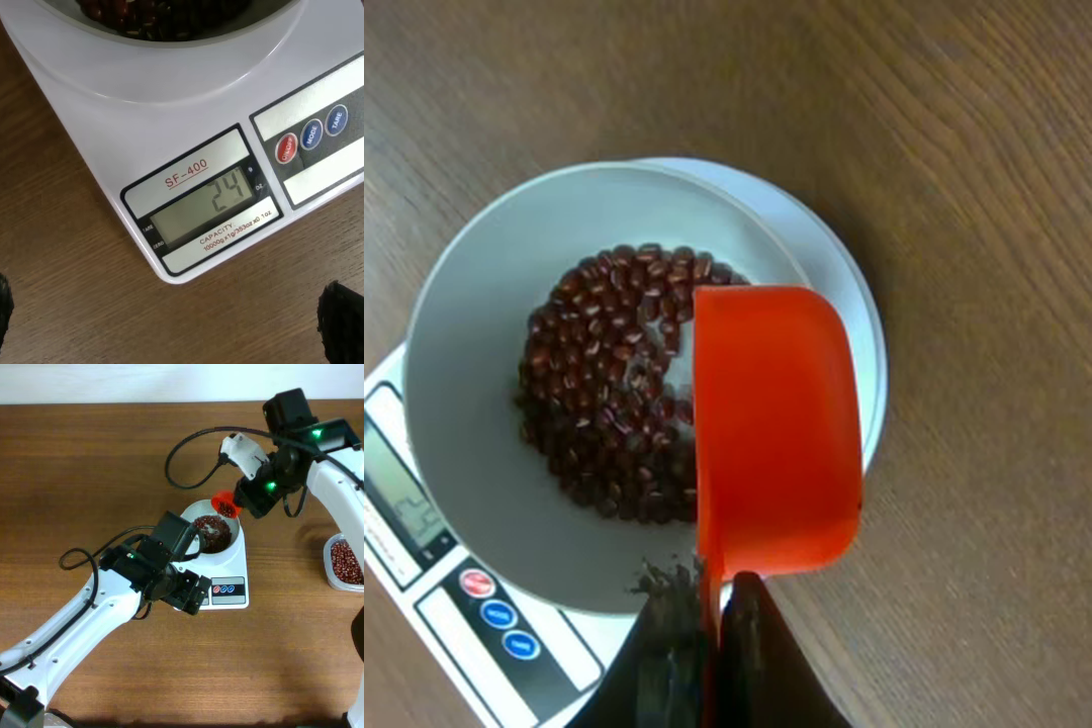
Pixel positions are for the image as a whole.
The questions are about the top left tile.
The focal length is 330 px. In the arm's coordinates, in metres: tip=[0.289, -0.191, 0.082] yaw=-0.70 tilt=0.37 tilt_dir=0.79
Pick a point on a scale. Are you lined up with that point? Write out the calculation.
Scale: at (323, 131)
Going straight down, the gripper lands at: (164, 236)
Offset right in the image: about 0.080 m
Offset up in the image: about 0.054 m
Image right, in the arm's axes = (cos(yaw), sin(yaw)) = (cos(-0.70), sin(-0.70)) = (0.765, -0.644)
Image up, in the arm's axes = (-sin(yaw), cos(yaw)) = (0.644, 0.765)
Move = offset right * image right + offset up * image up = 0.080 * (0.765, -0.644) + 0.054 * (0.644, 0.765) = (0.096, -0.010) m
Target = tip + move = (0.289, -0.191) + (0.096, -0.010) = (0.385, -0.201) m
Distance to move = sqrt(0.096^2 + (-0.010)^2) = 0.097 m
Lined up (within 0.02 m)? 0.097 >= 0.02, so no
